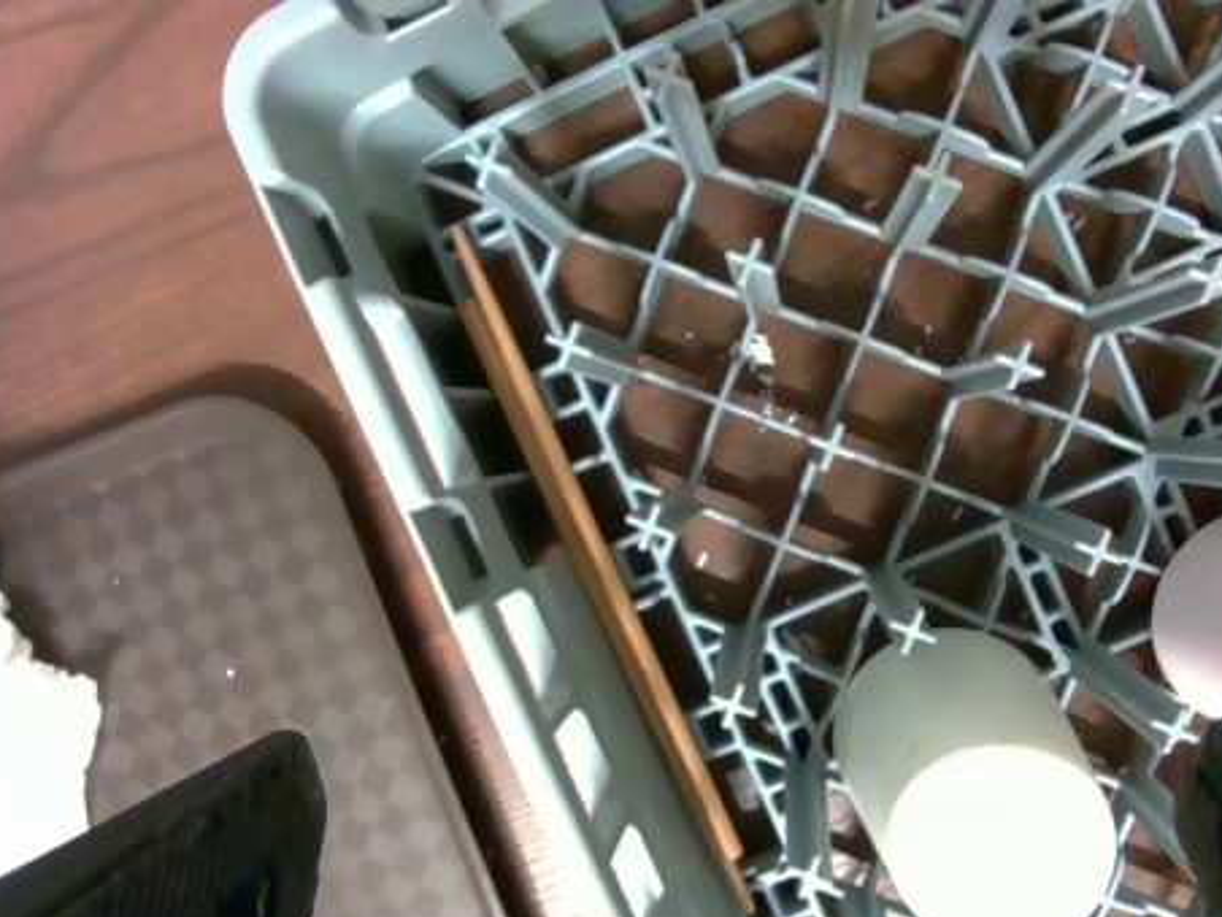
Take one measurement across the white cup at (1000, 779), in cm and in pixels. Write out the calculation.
Physical size ≈ 6.0 cm
Opposite edges: (875, 843), (1078, 741)
Size in the image = √((1078 - 875)² + (843 - 741)²) = 227 px
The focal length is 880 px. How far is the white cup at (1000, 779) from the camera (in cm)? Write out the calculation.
Distance from the camera = focal length × physical size / size in the image = 880 × 6.0 / 227 = 23.3 cm
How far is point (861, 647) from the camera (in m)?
0.310
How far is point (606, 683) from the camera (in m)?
0.295
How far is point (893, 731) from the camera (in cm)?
25.0
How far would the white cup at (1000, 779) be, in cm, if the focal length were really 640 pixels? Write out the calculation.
Distance from the camera = focal length × physical size / size in the image = 640 × 6.0 / 227 = 16.9 cm
